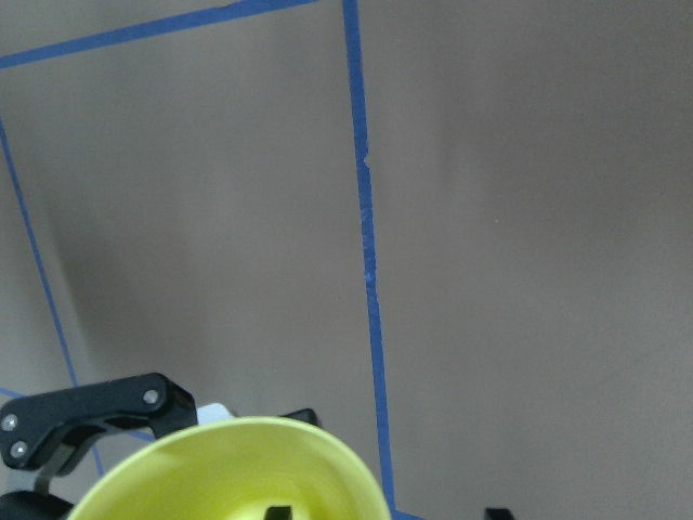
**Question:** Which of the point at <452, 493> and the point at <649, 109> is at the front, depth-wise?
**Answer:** The point at <649, 109>.

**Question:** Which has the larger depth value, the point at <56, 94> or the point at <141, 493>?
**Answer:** The point at <56, 94>.

